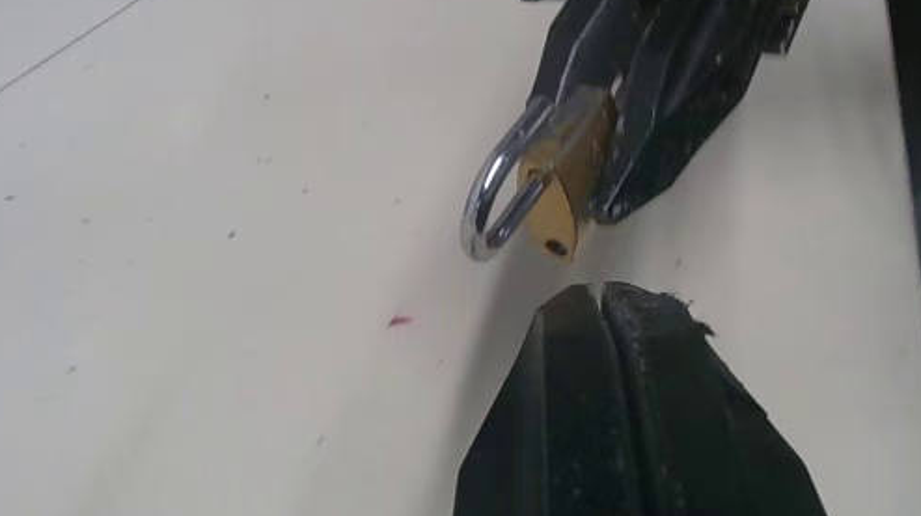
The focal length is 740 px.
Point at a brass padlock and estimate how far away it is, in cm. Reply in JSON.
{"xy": [567, 155], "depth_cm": 12.4}
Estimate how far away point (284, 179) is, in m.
0.265
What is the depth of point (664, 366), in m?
0.073
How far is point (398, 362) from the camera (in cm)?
21.0
